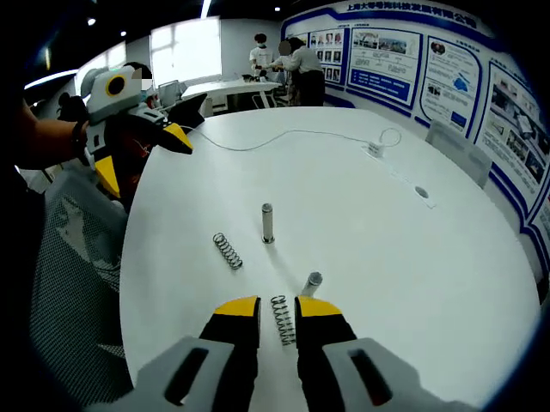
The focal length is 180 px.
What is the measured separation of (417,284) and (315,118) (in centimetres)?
64.6

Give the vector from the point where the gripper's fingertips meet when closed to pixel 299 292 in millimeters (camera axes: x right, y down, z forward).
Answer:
(19, 25, 56)

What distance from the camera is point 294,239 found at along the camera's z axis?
23.2 centimetres

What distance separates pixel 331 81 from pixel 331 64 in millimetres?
337

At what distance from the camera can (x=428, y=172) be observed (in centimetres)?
40.1

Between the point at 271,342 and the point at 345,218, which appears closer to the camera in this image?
the point at 271,342

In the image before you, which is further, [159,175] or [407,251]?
[159,175]

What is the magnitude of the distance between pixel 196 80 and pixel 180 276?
15.575 feet

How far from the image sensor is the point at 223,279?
18.9 centimetres

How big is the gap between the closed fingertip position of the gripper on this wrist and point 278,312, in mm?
57

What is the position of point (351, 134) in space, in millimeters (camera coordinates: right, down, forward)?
(247, -261, 534)

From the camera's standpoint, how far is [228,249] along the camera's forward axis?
0.208m

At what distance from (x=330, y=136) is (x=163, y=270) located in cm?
53.1

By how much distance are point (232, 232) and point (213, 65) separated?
15.496ft

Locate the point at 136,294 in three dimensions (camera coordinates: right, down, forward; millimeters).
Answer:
(-178, 104, 157)

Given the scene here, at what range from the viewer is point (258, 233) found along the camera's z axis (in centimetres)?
23.8

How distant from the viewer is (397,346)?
125mm

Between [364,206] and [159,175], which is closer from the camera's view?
[364,206]

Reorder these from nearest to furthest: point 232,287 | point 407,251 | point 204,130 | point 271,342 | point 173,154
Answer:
point 271,342, point 232,287, point 407,251, point 173,154, point 204,130

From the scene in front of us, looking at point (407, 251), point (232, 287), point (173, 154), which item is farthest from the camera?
point (173, 154)

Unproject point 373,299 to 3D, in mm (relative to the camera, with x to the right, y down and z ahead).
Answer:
(110, 101, 172)

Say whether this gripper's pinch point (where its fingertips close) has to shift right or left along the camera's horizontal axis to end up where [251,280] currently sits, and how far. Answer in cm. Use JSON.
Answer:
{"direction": "left", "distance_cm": 3.4}

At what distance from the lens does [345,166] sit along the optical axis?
369 mm

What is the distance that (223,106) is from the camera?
385.6 centimetres

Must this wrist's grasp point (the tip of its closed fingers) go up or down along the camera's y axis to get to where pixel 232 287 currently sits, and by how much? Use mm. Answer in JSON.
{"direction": "down", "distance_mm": 21}

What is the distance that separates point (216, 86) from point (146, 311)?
2613 mm

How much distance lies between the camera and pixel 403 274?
191 mm
